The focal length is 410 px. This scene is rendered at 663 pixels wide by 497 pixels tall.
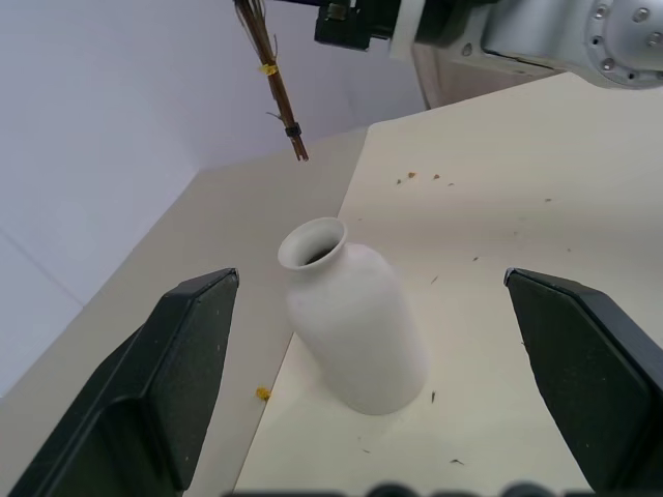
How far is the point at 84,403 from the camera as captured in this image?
59 mm

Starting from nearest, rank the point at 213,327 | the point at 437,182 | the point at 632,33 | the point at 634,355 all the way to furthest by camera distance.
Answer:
the point at 634,355
the point at 213,327
the point at 632,33
the point at 437,182

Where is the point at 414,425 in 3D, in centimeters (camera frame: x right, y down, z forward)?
(6.0, 12.3, 28.9)

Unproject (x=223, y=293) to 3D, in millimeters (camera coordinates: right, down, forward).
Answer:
(-24, 10, 93)

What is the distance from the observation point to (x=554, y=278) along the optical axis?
9.0cm

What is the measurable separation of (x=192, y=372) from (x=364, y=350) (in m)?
0.201

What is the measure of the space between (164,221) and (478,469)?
69.8 cm

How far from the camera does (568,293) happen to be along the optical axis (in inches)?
3.12

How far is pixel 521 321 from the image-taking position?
98 millimetres

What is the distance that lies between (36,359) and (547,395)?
0.663 meters

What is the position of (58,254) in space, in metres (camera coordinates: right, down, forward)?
(-0.404, 0.004, 0.600)

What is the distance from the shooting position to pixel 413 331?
300 millimetres

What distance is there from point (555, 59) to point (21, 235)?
651mm

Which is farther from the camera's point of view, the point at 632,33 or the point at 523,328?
the point at 632,33

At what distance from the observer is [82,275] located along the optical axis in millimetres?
629

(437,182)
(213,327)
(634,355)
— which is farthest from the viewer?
(437,182)

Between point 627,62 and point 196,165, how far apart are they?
801 mm

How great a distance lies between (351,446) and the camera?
297 mm

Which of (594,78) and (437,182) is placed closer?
(594,78)

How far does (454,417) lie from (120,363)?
266mm

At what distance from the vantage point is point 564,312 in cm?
7.9

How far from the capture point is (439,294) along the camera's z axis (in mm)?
368

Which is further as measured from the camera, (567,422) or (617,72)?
(617,72)
